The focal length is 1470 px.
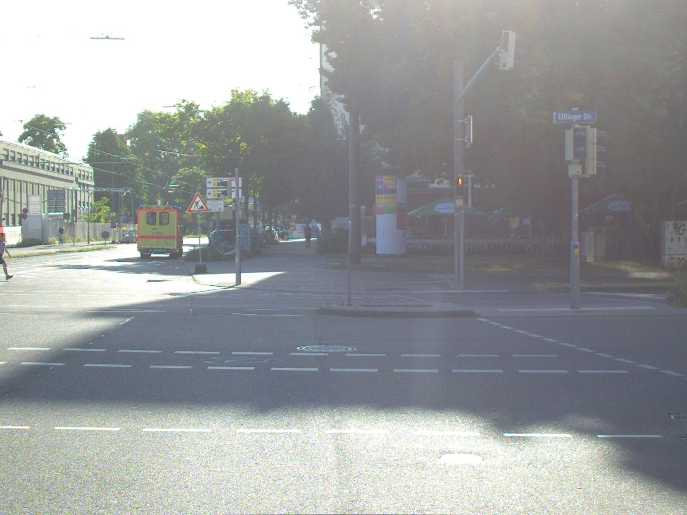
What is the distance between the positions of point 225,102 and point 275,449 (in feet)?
226

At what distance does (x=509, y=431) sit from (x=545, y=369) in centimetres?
502

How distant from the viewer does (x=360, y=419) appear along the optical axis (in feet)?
40.2

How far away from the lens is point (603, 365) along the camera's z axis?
56.5ft

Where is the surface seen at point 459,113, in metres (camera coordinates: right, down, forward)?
(3.74, -4.59, 47.43)

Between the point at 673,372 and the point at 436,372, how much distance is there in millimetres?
2653

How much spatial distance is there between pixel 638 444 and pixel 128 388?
17.7ft

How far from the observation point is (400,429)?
38.6ft

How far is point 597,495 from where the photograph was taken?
9000mm

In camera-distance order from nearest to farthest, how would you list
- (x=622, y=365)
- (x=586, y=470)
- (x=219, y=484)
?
(x=219, y=484)
(x=586, y=470)
(x=622, y=365)

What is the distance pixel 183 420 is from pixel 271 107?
65.1m

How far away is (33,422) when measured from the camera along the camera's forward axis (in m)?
11.8

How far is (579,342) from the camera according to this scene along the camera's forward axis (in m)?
20.0

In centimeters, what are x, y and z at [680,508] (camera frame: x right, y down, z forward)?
(199, 147, 869)

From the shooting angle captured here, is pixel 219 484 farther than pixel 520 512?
Yes

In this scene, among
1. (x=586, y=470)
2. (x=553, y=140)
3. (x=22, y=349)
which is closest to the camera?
(x=586, y=470)

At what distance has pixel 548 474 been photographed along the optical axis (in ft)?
32.1

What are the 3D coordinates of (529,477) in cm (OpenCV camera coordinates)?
(121, 142, 960)

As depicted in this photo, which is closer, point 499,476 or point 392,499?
point 392,499

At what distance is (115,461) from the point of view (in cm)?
995

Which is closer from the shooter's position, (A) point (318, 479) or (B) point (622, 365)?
(A) point (318, 479)

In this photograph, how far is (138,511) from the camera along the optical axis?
8177mm

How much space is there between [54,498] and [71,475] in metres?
0.85
